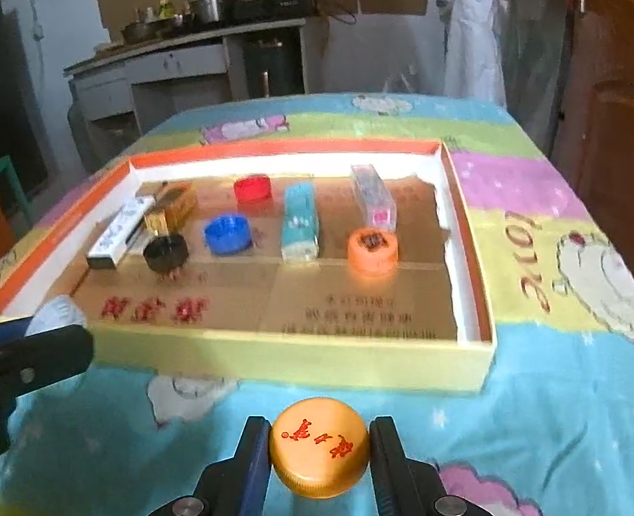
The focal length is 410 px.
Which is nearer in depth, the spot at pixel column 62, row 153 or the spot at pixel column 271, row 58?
The spot at pixel column 271, row 58
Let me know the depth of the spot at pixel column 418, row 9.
1756 millimeters
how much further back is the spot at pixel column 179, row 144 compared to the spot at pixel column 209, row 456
343 millimeters
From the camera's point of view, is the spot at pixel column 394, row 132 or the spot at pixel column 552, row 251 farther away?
The spot at pixel column 394, row 132
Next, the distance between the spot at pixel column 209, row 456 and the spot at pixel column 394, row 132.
398 millimeters
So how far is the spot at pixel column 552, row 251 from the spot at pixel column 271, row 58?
1677 millimeters
